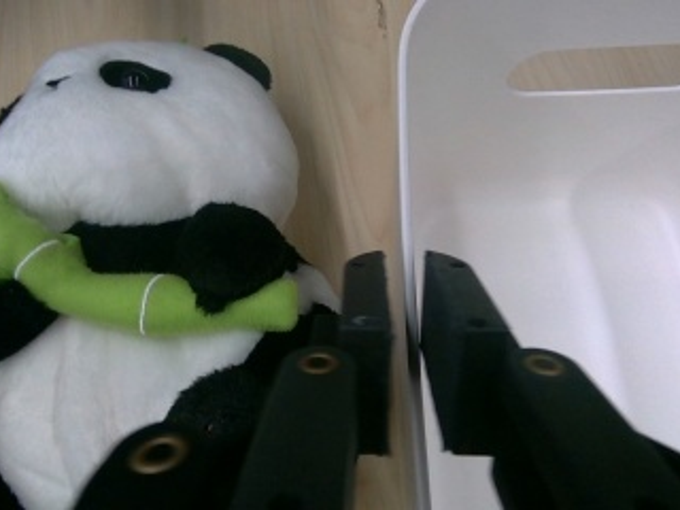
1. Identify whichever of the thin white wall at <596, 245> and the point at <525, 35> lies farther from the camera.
the thin white wall at <596, 245>
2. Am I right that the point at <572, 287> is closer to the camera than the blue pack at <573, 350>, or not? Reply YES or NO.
not found
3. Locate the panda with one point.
<120, 137>
